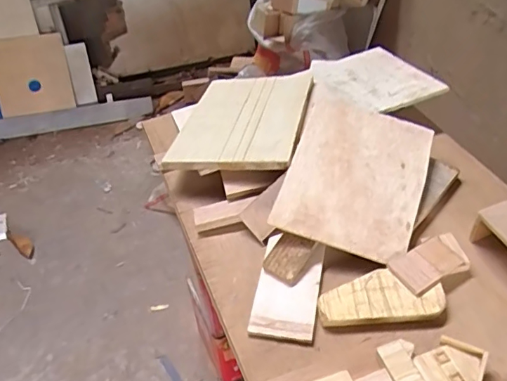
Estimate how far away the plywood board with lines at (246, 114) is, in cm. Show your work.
Edge pixels: (163, 168), (310, 72)
Real size ≈ 34.2 cm
Size in the image = √((310 - 163)² + (168 - 72)²) = 176 px
Focal length ≈ 480 px
Depth = focal length × real size / size in the image = 480 × 34.2 / 176 = 93.3 cm
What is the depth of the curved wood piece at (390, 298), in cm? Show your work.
Edge pixels: (317, 302), (445, 292)
Real size ≈ 17.7 cm
Size in the image = √((445 - 317)² + (302 - 292)²) = 128 px
Depth = focal length × real size / size in the image = 480 × 17.7 / 128 = 66.4 cm
